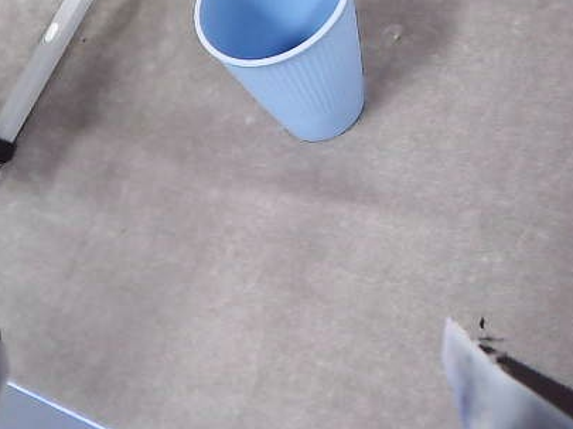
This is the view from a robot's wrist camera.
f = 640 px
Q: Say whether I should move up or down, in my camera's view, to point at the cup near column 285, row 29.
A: Up
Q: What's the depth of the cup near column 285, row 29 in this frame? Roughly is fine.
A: Approximately 16 inches
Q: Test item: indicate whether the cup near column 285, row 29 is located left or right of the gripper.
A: Right
